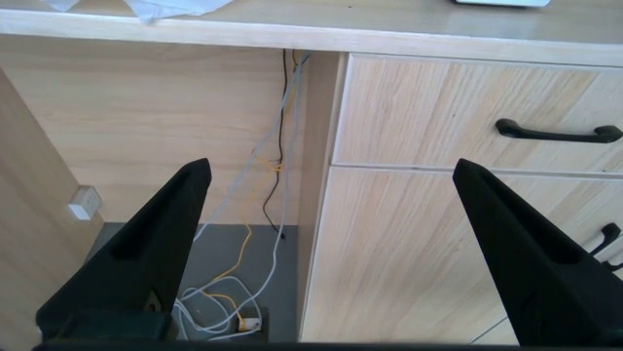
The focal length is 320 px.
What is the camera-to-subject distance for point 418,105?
12.13 inches

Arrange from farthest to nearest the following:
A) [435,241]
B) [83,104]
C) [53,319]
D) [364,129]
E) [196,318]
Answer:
[196,318], [83,104], [435,241], [364,129], [53,319]

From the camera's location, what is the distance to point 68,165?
98.6 centimetres

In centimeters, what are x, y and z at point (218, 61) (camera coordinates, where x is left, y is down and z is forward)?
(22.3, -29.8, 75.0)

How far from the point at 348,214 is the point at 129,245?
0.382 metres

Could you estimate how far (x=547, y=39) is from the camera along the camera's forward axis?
260 mm

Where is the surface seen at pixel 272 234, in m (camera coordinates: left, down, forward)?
(0.149, 0.175, 1.183)

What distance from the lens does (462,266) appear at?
559 mm

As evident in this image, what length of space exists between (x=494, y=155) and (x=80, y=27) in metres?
0.422

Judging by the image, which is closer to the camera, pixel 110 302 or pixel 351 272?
pixel 110 302

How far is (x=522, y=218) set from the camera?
95mm

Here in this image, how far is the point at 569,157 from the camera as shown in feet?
1.233

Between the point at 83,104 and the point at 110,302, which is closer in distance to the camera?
the point at 110,302

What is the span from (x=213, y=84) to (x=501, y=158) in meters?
0.668

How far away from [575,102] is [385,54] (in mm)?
205

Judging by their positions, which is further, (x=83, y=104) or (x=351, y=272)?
(x=83, y=104)

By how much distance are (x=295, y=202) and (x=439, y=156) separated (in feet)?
2.578

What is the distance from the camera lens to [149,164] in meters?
0.992

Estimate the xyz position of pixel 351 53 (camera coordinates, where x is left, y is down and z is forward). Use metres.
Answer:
(-0.033, -0.111, 0.262)

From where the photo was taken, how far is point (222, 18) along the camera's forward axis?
0.242 meters

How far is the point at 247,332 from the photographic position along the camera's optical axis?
0.990 meters

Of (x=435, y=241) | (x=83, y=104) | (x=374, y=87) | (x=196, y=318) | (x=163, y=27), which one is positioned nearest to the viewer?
(x=163, y=27)

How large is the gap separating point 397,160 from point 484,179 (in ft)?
0.856
